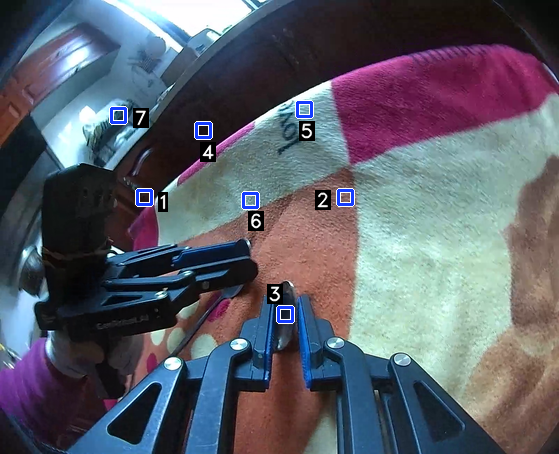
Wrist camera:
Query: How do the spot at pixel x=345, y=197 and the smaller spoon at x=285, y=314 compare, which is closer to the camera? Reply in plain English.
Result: The nearer one is the smaller spoon at x=285, y=314.
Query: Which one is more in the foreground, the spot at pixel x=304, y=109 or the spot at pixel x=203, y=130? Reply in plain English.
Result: The closer one is the spot at pixel x=304, y=109.
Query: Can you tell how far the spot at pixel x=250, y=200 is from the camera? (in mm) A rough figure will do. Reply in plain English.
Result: Maybe 199 millimetres.
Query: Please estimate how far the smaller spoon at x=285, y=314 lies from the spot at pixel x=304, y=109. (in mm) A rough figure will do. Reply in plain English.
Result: Estimated: 163 millimetres.
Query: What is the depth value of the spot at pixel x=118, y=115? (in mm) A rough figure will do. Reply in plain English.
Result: Somewhere near 954 millimetres.
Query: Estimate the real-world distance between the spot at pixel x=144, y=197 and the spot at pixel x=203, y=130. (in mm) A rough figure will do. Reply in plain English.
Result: Around 446 millimetres.
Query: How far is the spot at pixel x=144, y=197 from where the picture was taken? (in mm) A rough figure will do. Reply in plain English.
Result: I'd say 869 millimetres.
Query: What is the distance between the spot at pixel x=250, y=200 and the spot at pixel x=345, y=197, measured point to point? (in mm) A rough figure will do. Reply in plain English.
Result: roughly 95 millimetres
